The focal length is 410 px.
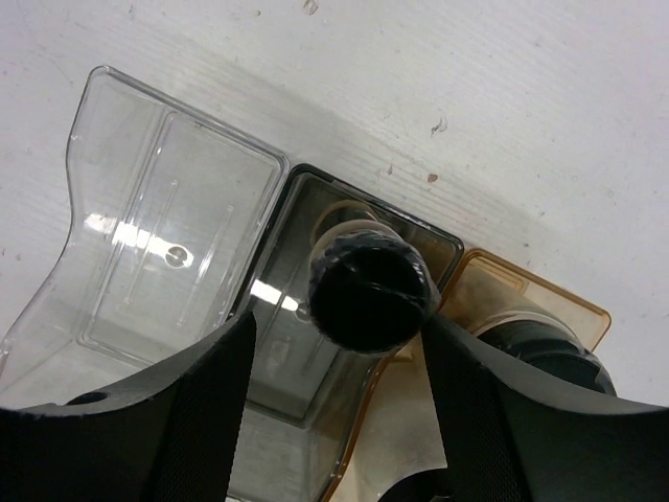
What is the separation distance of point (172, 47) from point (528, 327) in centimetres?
20.9

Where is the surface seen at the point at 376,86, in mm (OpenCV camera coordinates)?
(18, -90, 215)

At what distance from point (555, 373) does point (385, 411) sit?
3.77 inches

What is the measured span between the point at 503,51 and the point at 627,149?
9.3 cm

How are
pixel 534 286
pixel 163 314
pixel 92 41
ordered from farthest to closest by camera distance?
1. pixel 163 314
2. pixel 92 41
3. pixel 534 286

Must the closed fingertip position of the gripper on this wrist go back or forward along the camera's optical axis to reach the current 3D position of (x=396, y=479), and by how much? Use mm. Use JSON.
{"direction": "forward", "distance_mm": 21}

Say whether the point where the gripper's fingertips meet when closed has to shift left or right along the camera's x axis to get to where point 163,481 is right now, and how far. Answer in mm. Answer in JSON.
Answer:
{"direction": "left", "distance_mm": 30}

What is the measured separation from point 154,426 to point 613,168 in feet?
0.87

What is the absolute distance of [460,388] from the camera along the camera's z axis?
0.10m

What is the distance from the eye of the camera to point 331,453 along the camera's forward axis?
0.21 meters

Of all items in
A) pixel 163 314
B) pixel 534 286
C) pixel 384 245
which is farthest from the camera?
pixel 163 314

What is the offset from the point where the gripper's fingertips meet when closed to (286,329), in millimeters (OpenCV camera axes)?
(-32, 25, 97)

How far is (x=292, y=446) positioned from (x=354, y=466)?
0.182 feet

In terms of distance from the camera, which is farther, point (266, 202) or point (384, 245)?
point (266, 202)

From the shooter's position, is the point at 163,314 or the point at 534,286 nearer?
the point at 534,286

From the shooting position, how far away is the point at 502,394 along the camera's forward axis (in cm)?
7.3

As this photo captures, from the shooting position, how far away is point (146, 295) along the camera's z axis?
236 mm

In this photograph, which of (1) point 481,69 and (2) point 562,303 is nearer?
(2) point 562,303

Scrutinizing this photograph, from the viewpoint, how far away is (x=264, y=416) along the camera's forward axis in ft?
0.84

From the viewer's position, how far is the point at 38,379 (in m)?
0.24

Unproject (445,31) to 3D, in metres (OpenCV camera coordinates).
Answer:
(0.053, -0.117, 0.211)

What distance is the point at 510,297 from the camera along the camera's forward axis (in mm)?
172

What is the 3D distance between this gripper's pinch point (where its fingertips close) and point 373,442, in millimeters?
87

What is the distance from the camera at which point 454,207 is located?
235 millimetres

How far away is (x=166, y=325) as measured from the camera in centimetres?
24.2

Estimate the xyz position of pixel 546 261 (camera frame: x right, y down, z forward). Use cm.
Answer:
(12.3, 0.3, 24.8)

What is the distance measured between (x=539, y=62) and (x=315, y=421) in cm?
24.4
